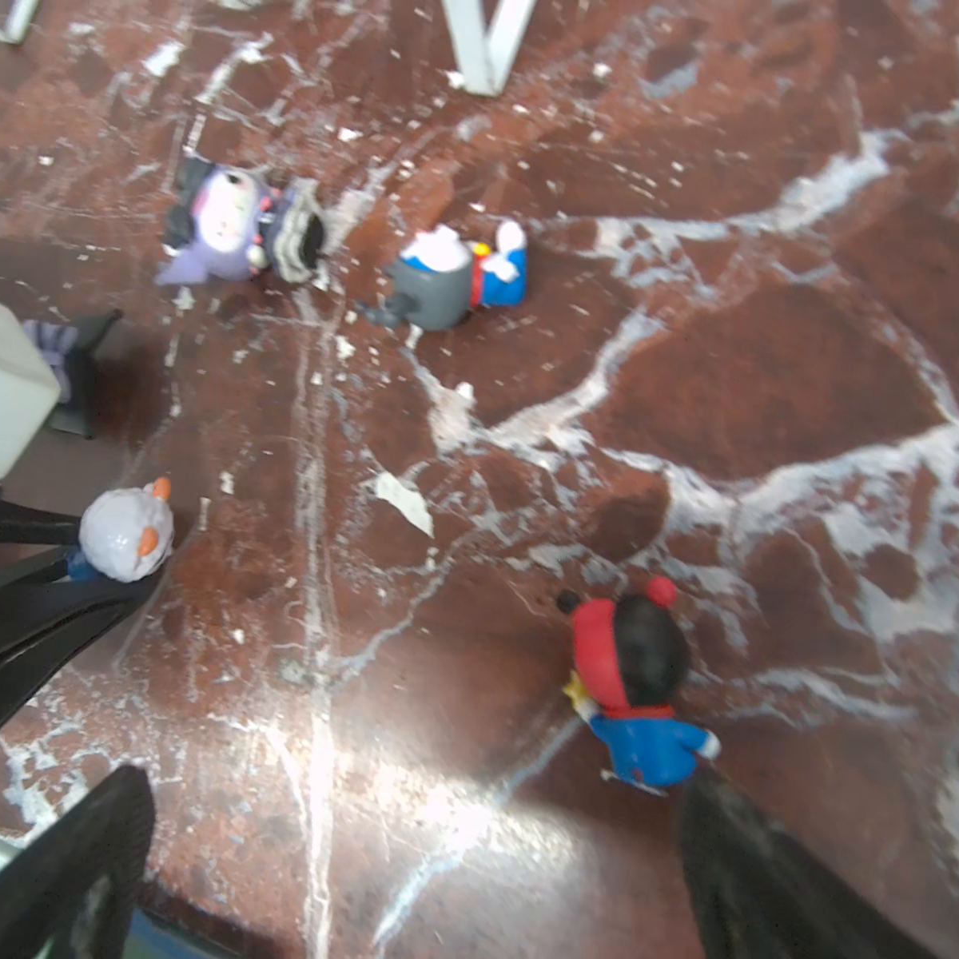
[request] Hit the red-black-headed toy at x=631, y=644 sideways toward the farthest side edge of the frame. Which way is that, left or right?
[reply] left
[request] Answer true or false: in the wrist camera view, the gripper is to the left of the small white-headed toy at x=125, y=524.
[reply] false
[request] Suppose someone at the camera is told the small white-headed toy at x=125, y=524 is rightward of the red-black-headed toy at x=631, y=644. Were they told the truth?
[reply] no
